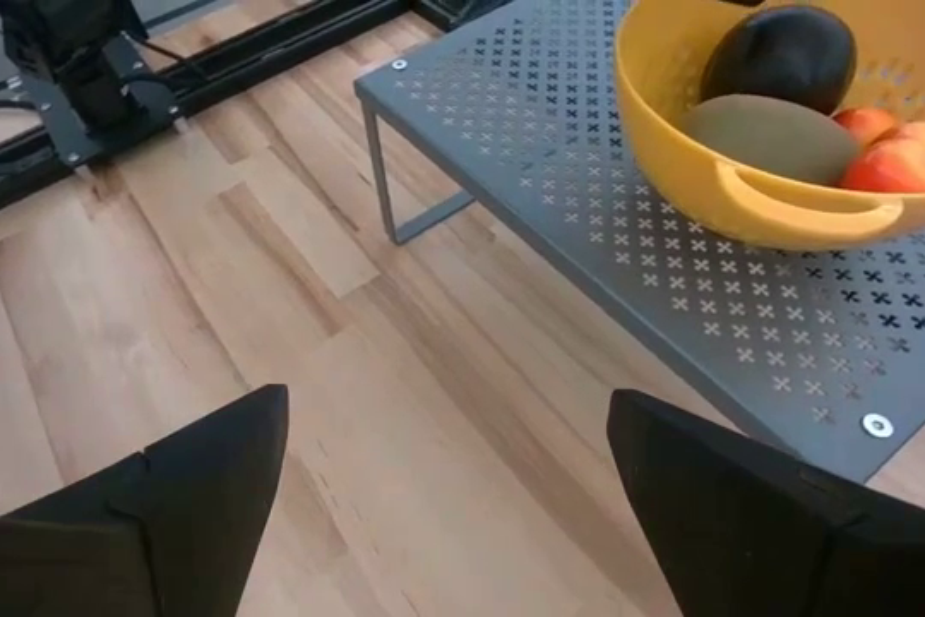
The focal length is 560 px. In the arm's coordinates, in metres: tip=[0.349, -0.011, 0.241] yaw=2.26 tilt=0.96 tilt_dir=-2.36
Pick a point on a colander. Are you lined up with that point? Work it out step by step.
Colander: pixel (756, 206)
Going straight down, the gripper lands at: (479, 591)
Error right in the picture ~ 0.090 m
Error up in the picture ~ 0.072 m
Picture right, in the arm's axes = (cos(yaw), sin(yaw)) = (cos(2.26), sin(2.26)) = (-0.636, 0.772)
Picture up, in the arm's axes = (-sin(yaw), cos(yaw)) = (-0.772, -0.636)
Move = error right * picture right + error up * picture up = 0.090 * (-0.636, 0.772) + 0.072 * (-0.772, -0.636) = (-0.113, 0.024) m
Goal = tip + move = (0.349, -0.011) + (-0.113, 0.024) = (0.236, 0.013) m
Length of the move = sqrt((-0.113)**2 + 0.024**2) = 0.116 m
Lined up (within 0.02 m)? 0.116 >= 0.02, so no
